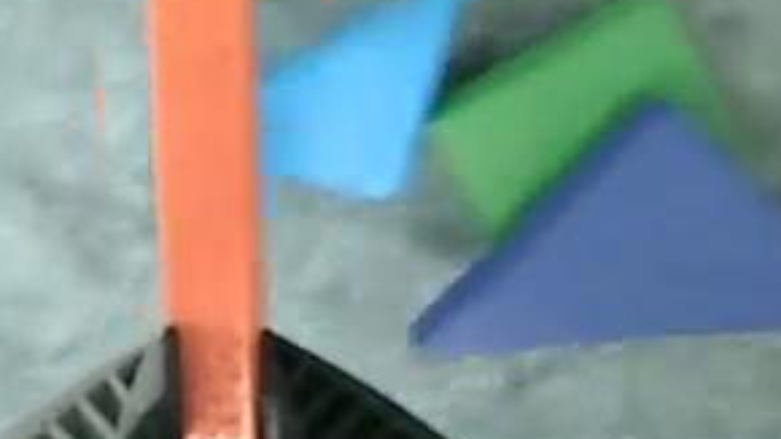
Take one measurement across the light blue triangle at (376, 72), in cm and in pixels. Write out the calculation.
Actual span: about 1.8 cm
Opposite edges: (306, 50), (435, 91)
Apparent span = sqrt((435 - 306)^2 + (91 - 50)^2) = 135 px
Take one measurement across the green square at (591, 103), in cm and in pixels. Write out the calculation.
Actual span: about 3.6 cm
Opposite edges: (444, 162), (702, 59)
Apparent span = sqrt((702 - 444)^2 + (162 - 59)^2) = 278 px
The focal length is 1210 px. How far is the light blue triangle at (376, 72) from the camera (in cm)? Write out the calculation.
Distance from the camera = focal length * actual span / apparent span = 1210 * 1.8 / 135 = 16.1 cm
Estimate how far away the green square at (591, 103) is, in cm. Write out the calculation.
Distance from the camera = focal length * actual span / apparent span = 1210 * 3.6 / 278 = 15.7 cm
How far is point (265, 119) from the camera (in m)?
0.165
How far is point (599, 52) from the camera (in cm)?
15.9
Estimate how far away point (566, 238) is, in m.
0.164
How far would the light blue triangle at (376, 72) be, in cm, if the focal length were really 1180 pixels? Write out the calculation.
Distance from the camera = focal length * actual span / apparent span = 1180 * 1.8 / 135 = 15.7 cm
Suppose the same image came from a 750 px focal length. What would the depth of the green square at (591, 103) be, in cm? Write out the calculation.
Distance from the camera = focal length * actual span / apparent span = 750 * 3.6 / 278 = 9.7 cm
